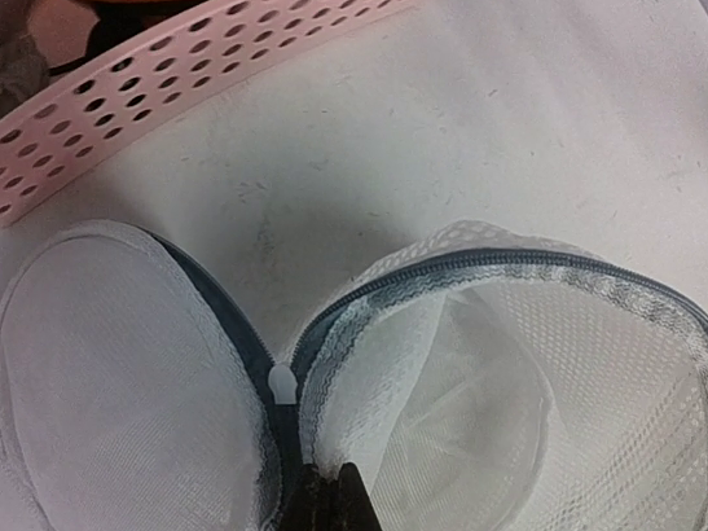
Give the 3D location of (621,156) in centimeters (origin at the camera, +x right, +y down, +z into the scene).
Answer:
(19.2, -7.7, 27.0)

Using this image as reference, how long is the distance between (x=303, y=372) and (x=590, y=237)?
0.748 feet

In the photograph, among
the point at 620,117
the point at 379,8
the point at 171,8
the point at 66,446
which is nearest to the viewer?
the point at 66,446

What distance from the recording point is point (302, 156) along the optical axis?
0.21 m

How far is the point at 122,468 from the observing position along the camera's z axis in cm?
14.5

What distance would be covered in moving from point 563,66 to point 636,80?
3.46 inches

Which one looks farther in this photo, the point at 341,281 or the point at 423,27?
the point at 423,27

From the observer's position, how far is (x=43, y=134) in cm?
12.1

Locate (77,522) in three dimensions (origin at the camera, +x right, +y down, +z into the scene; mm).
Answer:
(-120, 115, 145)

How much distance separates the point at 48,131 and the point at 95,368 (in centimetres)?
9.0

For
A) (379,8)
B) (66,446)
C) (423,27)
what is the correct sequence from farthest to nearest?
(423,27) → (379,8) → (66,446)

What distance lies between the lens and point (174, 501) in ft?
0.47

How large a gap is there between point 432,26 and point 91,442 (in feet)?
0.91

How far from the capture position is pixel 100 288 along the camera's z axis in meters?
0.15

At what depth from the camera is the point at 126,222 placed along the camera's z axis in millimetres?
181

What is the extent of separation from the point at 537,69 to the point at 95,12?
268mm

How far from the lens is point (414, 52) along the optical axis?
0.753ft

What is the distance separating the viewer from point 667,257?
277 mm

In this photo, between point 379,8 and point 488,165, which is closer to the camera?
point 379,8

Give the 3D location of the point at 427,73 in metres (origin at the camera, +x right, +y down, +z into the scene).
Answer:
(0.042, -0.107, 0.230)

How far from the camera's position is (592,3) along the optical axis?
0.28 metres

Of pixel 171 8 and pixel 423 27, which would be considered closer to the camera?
pixel 171 8

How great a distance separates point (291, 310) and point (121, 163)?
106 mm
